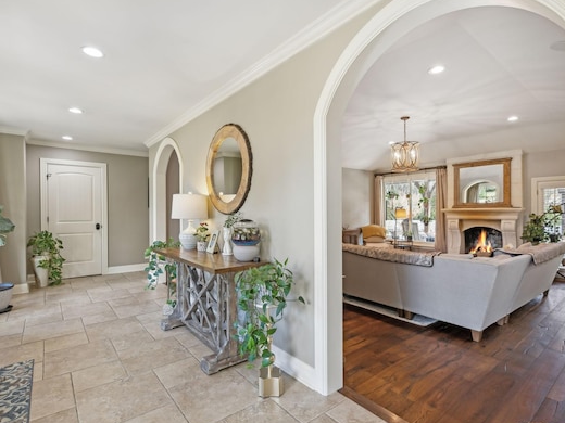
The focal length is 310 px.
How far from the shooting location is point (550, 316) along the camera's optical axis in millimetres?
3545

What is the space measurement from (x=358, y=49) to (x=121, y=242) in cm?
560

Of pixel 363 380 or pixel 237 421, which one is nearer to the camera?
pixel 237 421

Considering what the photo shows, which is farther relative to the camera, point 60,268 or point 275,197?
point 60,268

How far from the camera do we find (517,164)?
5865 mm

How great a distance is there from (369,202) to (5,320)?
752 centimetres

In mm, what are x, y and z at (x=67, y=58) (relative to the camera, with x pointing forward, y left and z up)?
(2432, 1705, 1220)

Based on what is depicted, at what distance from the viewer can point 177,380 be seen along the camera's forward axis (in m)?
2.19

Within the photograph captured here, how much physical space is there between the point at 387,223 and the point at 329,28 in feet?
22.5

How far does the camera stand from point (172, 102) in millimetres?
3425

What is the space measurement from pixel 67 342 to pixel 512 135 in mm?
7187

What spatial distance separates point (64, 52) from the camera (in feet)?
7.70

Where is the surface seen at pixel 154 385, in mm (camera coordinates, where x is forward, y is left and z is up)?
(2123, 898, -1228)

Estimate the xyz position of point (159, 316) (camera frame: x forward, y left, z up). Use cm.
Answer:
(350, 142, -121)

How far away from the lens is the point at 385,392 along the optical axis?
2088 mm

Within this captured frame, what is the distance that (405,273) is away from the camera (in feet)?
10.6

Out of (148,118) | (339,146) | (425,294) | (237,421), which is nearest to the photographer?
(237,421)

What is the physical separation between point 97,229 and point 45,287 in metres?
1.27

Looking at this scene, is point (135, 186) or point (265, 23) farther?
point (135, 186)

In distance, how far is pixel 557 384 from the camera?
2.19 meters

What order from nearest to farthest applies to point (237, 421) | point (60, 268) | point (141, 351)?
point (237, 421)
point (141, 351)
point (60, 268)

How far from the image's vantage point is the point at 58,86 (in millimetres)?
2964

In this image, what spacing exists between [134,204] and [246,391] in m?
4.98
